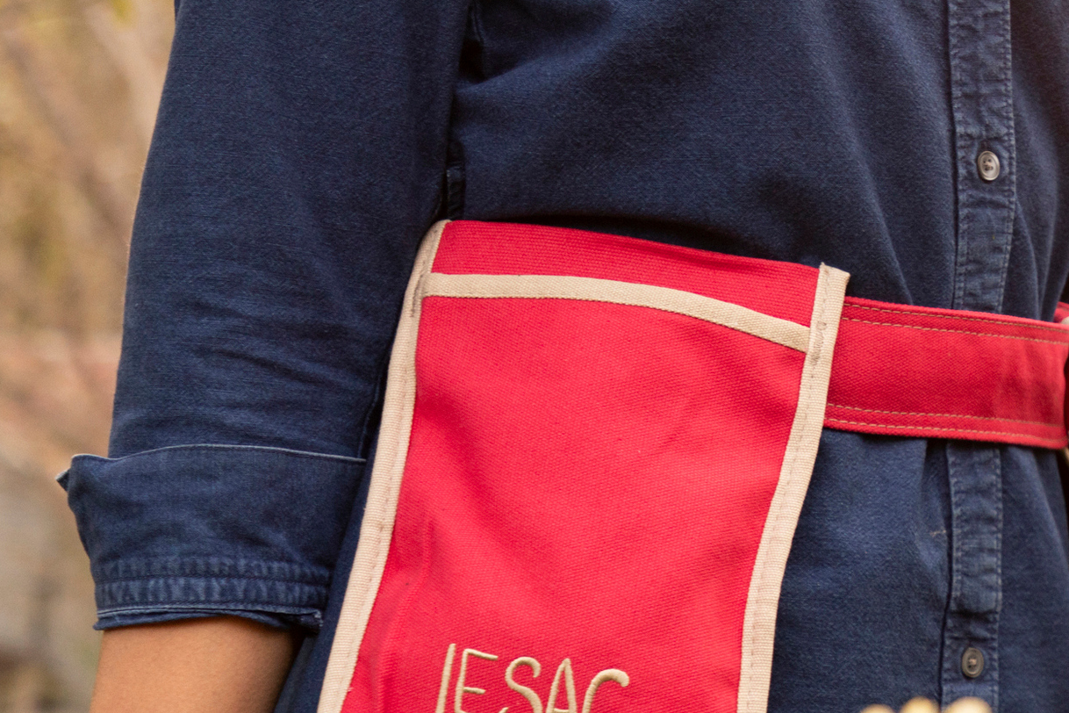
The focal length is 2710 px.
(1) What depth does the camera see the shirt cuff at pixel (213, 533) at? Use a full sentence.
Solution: From the viewpoint of this photo, the shirt cuff at pixel (213, 533) is 0.995 meters away.
